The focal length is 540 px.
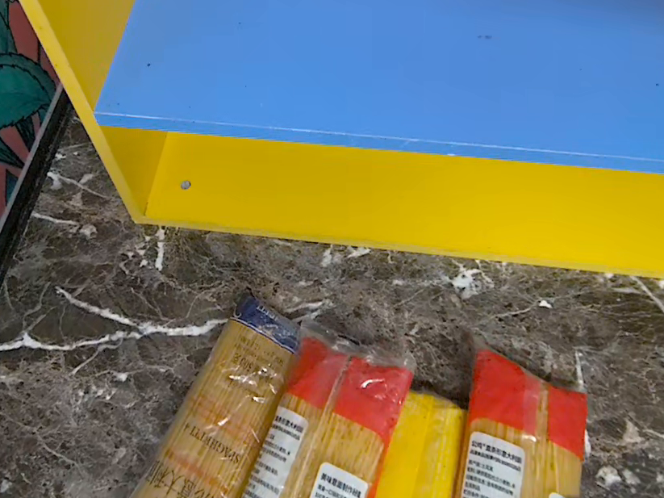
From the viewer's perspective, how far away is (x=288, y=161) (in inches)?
19.99

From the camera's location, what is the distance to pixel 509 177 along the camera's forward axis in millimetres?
508

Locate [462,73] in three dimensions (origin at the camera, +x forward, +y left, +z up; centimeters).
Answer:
(38.2, -8.8, 11.5)

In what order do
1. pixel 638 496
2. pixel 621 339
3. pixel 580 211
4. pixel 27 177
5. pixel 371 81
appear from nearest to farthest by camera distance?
pixel 371 81
pixel 638 496
pixel 621 339
pixel 580 211
pixel 27 177

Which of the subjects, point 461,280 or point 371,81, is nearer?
point 371,81

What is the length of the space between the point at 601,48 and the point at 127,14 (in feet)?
1.14

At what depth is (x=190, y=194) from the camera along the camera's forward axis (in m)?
0.49

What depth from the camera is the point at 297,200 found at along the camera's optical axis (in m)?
0.49

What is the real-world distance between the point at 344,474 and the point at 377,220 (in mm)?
208

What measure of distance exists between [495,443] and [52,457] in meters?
0.32

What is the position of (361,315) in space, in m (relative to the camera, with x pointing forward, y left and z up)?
(0.455, -0.022, -0.050)

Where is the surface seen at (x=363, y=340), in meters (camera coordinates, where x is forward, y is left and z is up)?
(0.445, -0.022, -0.067)

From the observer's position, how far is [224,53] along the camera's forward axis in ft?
1.26

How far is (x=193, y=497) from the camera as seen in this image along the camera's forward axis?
1.173 feet

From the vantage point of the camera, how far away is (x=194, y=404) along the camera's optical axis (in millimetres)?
387

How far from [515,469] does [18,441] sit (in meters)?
0.35

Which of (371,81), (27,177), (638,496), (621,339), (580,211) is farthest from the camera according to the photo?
(27,177)

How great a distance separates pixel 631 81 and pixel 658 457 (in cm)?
24.8

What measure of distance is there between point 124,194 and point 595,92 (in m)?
0.36

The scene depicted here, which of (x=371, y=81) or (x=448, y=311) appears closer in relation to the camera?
(x=371, y=81)

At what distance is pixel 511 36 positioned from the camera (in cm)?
39.9

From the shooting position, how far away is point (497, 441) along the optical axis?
376mm

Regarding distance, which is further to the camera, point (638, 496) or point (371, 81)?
point (638, 496)
